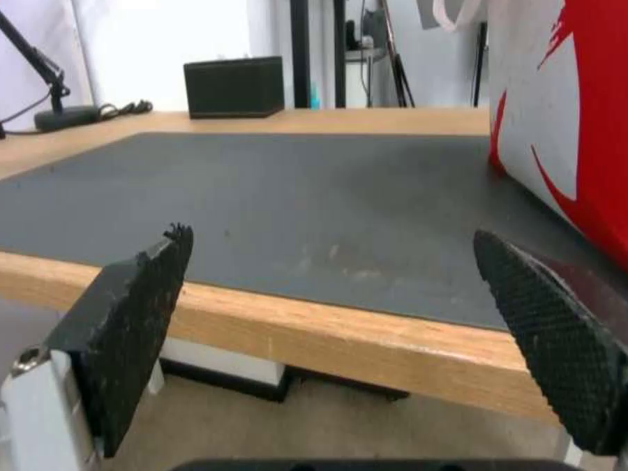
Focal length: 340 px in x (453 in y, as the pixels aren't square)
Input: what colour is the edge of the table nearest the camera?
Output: It's a light wood brown.
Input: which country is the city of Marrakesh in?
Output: Marrakesh is in Morocco.
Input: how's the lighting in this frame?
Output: Bright, with a washed-out background.
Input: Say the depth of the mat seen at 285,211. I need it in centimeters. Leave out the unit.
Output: 33.4
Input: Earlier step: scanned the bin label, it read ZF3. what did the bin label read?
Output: ZF3
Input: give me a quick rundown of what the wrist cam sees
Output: The gripper's two dark textured pads are open in front of a wooden table with a dark grey surface on it. A large red and white item stands on the right, and a black box-shaped object sits near the back. Behind that are pale walls, dark uprights and some stands.
